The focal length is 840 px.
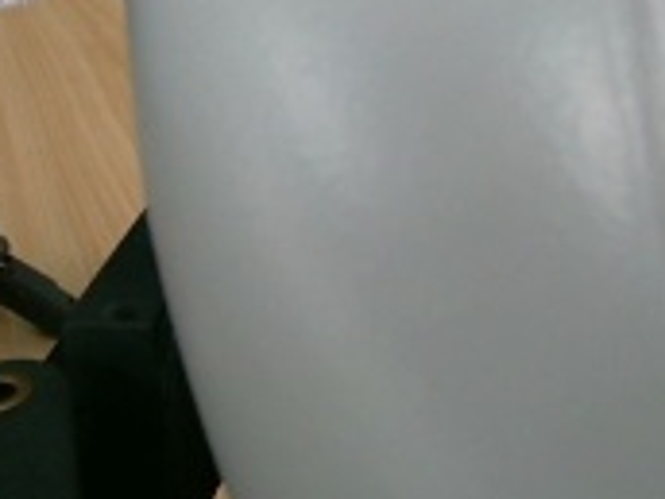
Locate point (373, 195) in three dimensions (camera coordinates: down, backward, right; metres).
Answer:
(-0.004, -0.059, 0.003)

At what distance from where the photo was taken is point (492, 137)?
2.27 inches

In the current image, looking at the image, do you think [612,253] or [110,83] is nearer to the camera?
[612,253]

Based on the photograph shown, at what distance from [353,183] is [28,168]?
0.406 metres

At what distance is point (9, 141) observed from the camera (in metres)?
0.446

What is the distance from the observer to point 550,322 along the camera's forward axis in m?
0.057

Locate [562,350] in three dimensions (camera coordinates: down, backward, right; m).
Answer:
(0.007, -0.057, 0.016)

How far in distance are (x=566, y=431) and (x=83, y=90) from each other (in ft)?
1.468

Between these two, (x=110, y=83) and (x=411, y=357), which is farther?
(x=110, y=83)

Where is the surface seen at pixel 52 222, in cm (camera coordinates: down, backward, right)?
(-1.4, -41.1, -13.3)

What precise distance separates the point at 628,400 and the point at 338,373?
2.0 cm

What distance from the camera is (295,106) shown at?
0.061m

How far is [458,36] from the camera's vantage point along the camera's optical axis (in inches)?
2.32

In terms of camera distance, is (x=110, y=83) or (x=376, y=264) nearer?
(x=376, y=264)

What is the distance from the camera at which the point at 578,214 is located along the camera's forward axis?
56mm

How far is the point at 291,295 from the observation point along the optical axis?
62 mm

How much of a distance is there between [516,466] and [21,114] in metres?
0.446

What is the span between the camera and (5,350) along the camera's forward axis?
0.369 m

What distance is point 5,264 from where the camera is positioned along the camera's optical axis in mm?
349
